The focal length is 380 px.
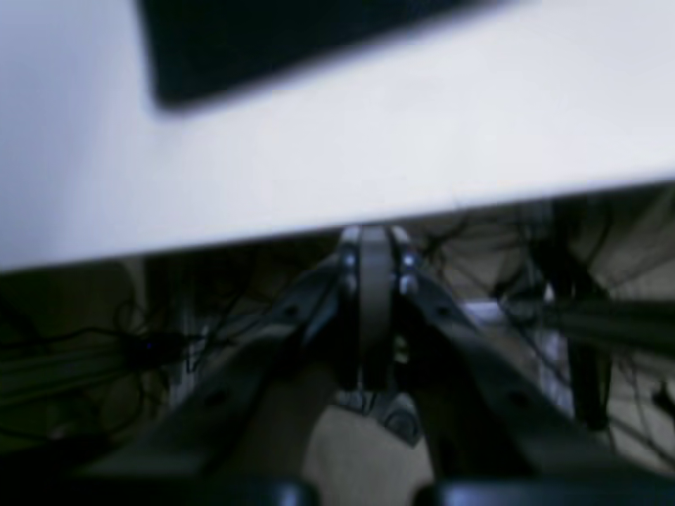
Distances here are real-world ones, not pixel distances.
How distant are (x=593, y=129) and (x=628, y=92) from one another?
0.020 metres

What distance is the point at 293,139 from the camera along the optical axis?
0.178 meters

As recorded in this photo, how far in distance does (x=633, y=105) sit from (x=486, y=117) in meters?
0.059

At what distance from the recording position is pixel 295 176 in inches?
6.98

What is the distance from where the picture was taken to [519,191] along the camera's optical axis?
0.506 feet

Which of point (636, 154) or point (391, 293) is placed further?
point (636, 154)

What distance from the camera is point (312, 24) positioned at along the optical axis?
0.179 m

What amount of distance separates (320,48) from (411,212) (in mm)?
88

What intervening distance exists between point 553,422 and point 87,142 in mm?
230

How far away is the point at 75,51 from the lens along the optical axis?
203mm

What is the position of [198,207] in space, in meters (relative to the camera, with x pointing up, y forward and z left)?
(0.022, 0.188, 0.065)

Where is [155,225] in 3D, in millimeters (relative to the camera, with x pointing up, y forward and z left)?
(13, 193, 87)

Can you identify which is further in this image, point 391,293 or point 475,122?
point 475,122

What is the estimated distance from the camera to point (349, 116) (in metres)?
0.173

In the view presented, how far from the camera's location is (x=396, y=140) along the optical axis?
0.167 m

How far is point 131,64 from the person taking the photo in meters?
0.197

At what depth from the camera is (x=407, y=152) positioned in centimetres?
16.6

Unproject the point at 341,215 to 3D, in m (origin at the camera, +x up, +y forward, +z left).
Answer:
(0.017, 0.171, -0.002)

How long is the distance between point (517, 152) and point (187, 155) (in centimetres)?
15.1

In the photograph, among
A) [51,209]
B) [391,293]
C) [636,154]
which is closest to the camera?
[391,293]

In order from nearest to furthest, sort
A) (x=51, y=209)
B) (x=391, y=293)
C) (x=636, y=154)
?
(x=391, y=293), (x=636, y=154), (x=51, y=209)

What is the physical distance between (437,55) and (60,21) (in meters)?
0.191

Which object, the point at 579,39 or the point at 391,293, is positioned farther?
the point at 579,39
